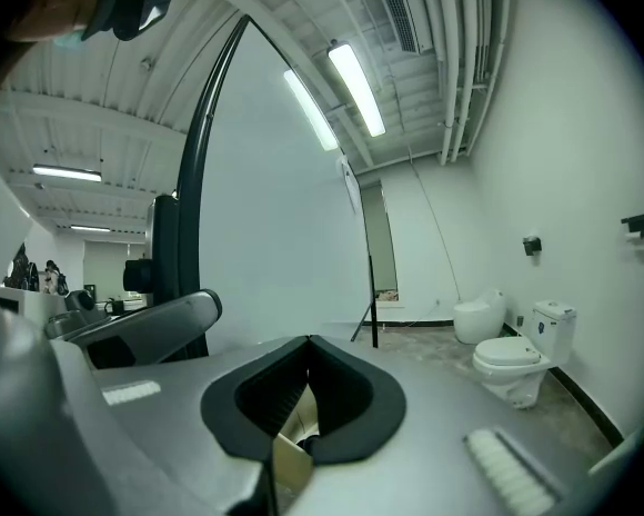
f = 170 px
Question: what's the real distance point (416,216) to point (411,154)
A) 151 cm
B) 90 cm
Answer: B)

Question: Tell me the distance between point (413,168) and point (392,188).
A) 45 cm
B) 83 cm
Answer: A)

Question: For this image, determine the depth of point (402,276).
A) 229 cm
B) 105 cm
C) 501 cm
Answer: A)

